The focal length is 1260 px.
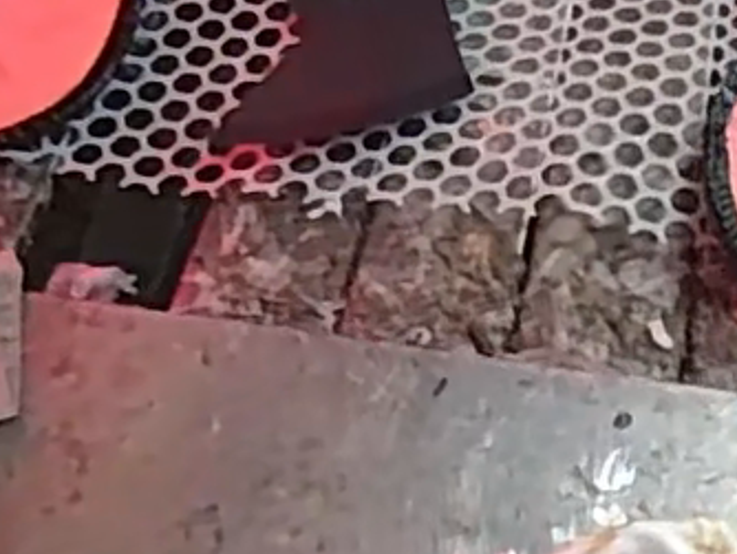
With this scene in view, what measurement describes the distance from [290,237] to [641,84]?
15.7 centimetres

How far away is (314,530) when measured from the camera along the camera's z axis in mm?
405

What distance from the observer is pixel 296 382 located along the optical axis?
0.434 metres

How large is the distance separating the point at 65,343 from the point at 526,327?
0.163 m

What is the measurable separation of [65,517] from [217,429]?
0.053 meters

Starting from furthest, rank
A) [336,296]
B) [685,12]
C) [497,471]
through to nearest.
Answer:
[685,12], [336,296], [497,471]

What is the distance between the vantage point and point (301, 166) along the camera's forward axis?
20.34 inches

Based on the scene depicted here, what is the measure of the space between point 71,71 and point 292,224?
0.125m

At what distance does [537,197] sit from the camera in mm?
490

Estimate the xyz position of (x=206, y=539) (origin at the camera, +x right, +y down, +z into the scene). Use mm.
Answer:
(-49, 81, 407)

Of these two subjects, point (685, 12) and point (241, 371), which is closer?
point (241, 371)

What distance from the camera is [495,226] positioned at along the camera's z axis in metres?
0.491

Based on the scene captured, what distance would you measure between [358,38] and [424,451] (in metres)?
0.214

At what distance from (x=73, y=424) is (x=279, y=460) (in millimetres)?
70

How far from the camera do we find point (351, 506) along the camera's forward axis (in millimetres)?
409

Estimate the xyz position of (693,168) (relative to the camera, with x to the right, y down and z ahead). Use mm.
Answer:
(129, -43, 487)

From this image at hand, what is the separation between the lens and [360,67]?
1.776 feet

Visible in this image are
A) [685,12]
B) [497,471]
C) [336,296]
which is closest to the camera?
[497,471]

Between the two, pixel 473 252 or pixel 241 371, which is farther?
pixel 473 252

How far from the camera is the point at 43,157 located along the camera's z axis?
53.2 centimetres

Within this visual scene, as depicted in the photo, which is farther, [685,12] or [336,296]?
[685,12]

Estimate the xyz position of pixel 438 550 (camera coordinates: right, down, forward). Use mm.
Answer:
(22, 85, 398)

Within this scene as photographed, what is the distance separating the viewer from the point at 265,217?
507 millimetres
